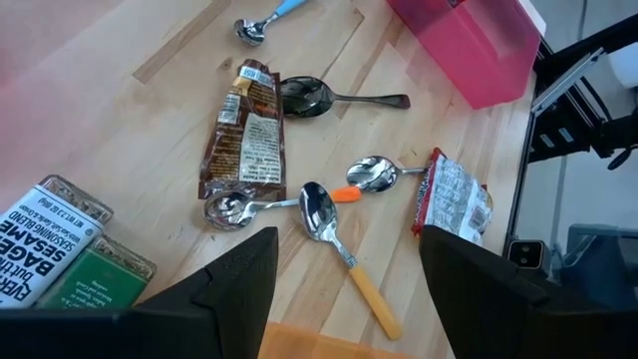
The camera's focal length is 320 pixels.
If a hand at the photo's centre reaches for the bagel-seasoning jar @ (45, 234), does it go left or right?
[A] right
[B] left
B
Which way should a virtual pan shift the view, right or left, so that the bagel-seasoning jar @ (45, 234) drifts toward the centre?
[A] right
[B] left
B
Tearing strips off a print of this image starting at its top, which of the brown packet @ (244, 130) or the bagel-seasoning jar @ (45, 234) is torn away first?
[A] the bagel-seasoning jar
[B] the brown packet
B
